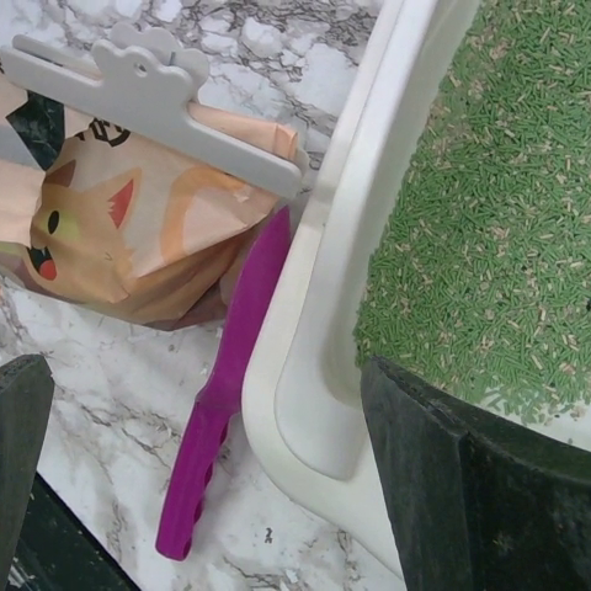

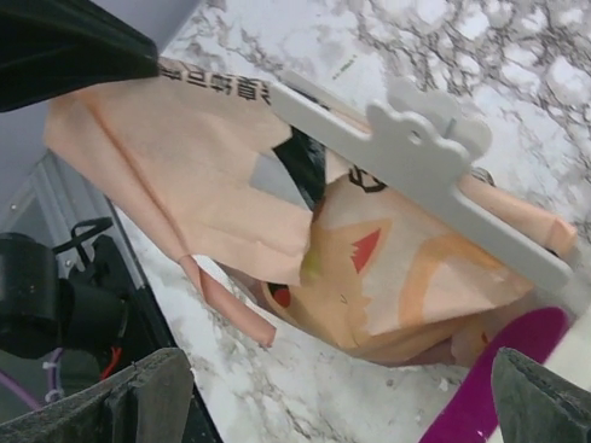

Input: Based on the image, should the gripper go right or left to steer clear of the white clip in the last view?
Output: Left
